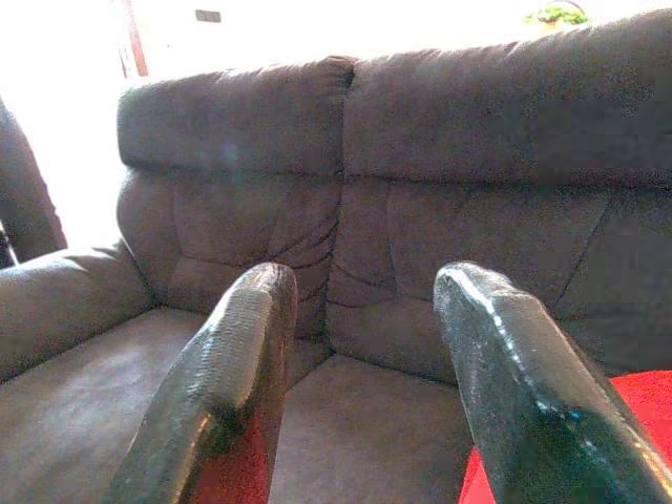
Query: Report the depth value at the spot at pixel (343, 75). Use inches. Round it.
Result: 29
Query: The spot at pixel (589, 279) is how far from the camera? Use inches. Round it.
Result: 23
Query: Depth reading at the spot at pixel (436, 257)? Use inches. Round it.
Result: 27
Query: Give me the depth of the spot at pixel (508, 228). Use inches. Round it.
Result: 25
